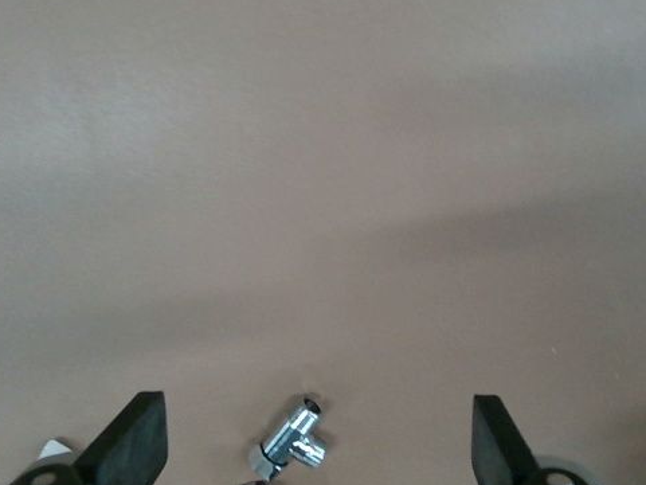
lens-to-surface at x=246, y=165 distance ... 32 cm
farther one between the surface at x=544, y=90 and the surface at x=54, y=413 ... The surface at x=54, y=413
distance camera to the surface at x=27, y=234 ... 34 cm
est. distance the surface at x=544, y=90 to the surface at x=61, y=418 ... 39 cm
